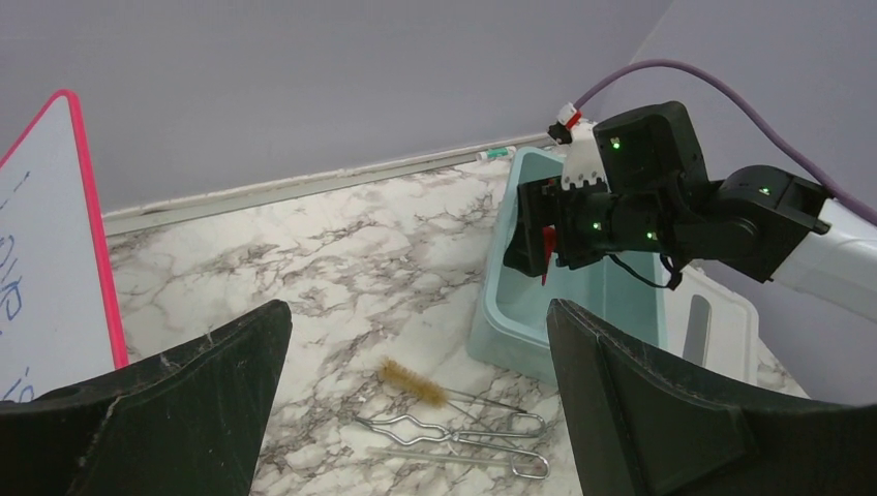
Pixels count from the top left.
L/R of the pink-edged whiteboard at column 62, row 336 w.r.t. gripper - Left.
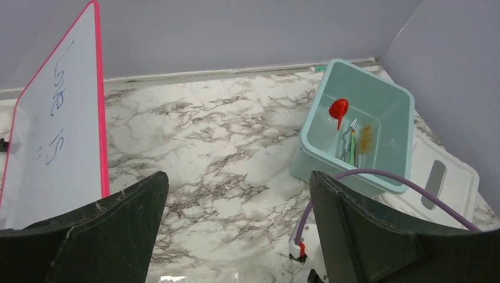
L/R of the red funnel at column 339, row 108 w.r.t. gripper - Right.
